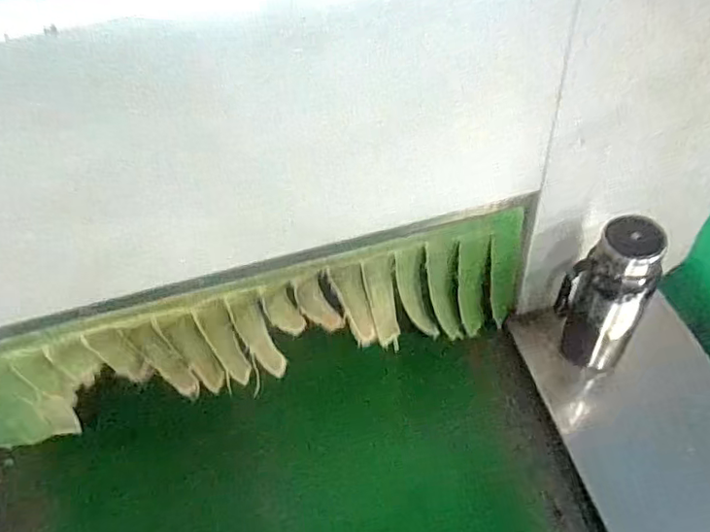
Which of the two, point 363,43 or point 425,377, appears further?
point 425,377

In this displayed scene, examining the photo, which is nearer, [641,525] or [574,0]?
[574,0]

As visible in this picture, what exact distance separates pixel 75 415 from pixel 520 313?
63.0 centimetres

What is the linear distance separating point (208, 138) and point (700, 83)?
19.74 inches

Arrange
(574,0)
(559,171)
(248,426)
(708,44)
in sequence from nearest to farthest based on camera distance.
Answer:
(574,0) < (708,44) < (559,171) < (248,426)

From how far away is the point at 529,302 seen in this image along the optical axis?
823 mm

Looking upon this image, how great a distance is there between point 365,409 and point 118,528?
356 mm

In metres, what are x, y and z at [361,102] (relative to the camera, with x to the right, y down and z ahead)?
(0.007, -0.150, 0.524)

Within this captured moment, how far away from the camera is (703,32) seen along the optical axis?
532 mm

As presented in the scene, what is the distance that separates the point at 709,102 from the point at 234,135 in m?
0.501

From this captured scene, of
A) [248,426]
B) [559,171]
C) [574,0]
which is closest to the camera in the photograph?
[574,0]

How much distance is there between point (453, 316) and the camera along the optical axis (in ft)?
2.641

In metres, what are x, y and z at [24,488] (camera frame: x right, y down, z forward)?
(-0.440, 0.298, 0.778)

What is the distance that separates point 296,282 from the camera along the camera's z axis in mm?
694

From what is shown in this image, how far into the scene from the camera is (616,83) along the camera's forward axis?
560mm

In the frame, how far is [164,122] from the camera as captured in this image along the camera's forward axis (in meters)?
0.502

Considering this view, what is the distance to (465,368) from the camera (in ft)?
2.770

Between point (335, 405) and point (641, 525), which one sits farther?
point (335, 405)

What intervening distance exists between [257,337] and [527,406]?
38.0 cm

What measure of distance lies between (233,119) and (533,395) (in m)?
0.543

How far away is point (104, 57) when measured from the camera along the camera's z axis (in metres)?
0.453

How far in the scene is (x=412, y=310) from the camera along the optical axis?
2.615ft

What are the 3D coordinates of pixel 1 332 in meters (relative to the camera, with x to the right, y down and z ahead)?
(-0.377, 0.071, 0.623)
